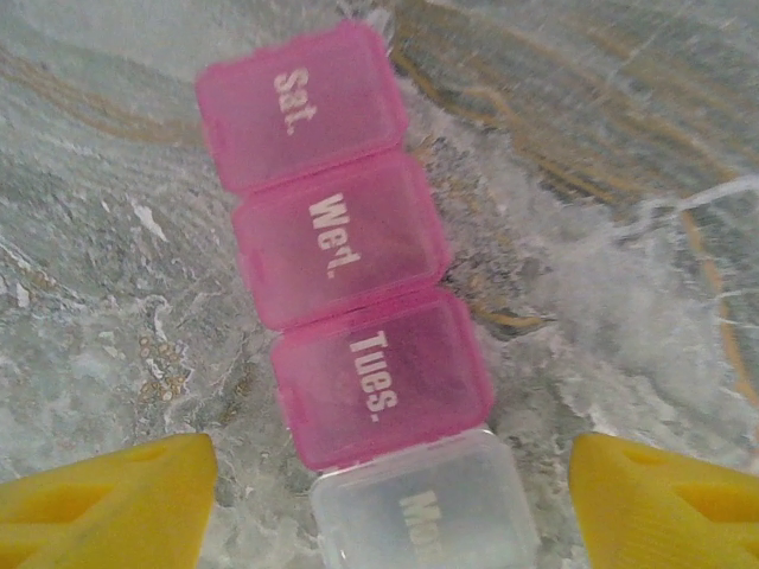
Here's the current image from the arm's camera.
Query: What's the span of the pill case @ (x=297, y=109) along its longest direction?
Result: 4 cm
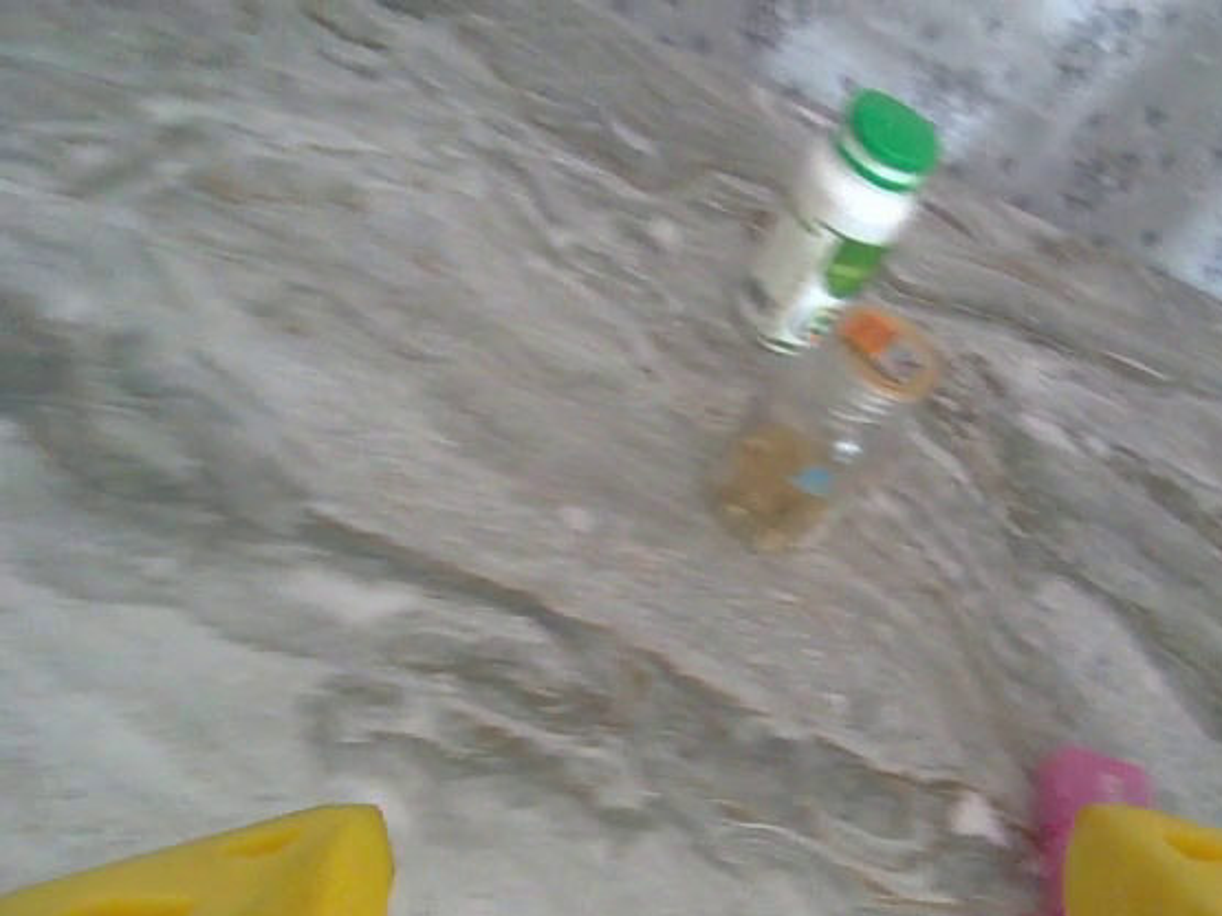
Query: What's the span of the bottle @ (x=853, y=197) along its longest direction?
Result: 11 cm
